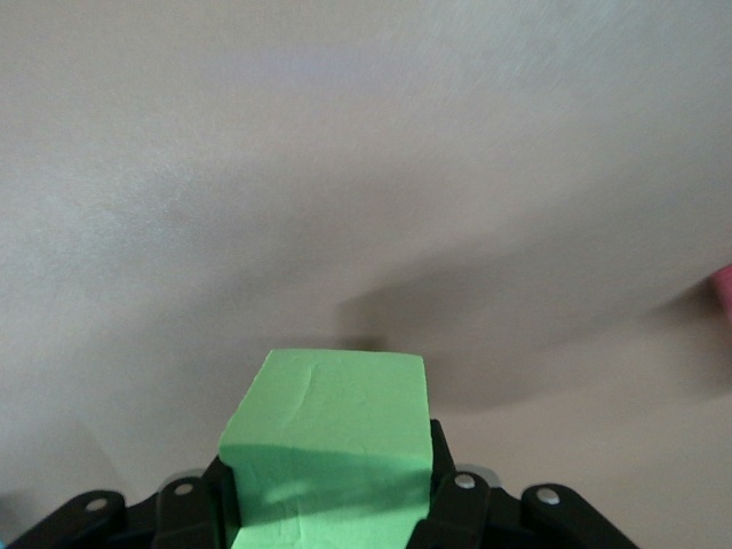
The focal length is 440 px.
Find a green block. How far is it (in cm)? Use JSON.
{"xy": [326, 443], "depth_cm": 11.7}
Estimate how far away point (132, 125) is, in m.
0.187
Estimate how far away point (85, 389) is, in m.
0.235
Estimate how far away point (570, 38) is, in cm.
16.7
